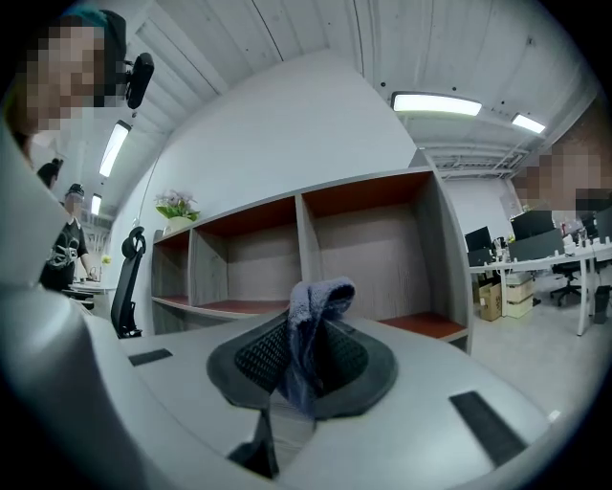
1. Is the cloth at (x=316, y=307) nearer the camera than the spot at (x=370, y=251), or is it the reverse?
The cloth at (x=316, y=307)
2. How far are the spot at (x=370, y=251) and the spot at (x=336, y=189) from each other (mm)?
174 mm
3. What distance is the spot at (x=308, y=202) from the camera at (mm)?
288 mm
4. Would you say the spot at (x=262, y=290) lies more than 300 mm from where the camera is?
Yes
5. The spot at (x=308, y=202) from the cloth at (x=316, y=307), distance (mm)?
231 mm
